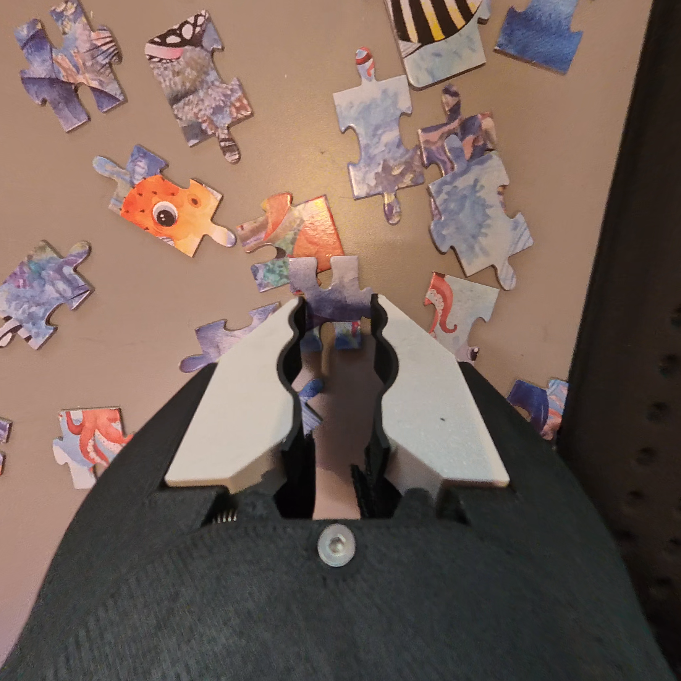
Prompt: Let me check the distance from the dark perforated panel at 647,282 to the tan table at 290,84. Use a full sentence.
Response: From the dark perforated panel at 647,282 to the tan table at 290,84 it is 7.1 inches.

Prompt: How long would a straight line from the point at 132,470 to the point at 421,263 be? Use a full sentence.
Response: The estimated distance from the point at 421,263 to the point at 132,470 is 5.4 inches.

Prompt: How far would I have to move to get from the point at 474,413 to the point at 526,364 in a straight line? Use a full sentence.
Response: The direct distance between the point at 474,413 and the point at 526,364 works out to 4.0 inches.

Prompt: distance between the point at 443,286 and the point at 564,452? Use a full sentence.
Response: From the point at 443,286 to the point at 564,452 it is 4.1 inches.

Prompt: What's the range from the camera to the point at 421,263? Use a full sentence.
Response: The point at 421,263 appears at a camera distance of 5.9 inches.

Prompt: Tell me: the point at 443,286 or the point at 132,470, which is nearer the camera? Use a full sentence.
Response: Comparing how far the point at 443,286 and the point at 132,470 are from the camera, the nearer is the point at 132,470.

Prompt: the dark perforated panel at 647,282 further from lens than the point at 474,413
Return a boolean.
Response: True

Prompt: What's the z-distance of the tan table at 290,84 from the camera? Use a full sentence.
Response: The distance from the camera to the tan table at 290,84 comes out to 5.4 inches.

